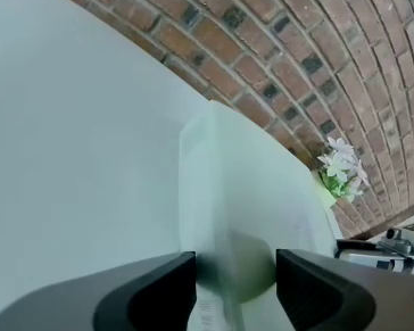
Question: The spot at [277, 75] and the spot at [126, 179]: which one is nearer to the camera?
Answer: the spot at [126, 179]

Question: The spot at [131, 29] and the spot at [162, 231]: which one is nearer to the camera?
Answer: the spot at [162, 231]

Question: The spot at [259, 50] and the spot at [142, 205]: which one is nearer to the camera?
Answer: the spot at [142, 205]

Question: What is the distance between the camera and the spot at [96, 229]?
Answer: 13.8 centimetres

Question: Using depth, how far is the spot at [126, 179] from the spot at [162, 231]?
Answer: 6.8 centimetres

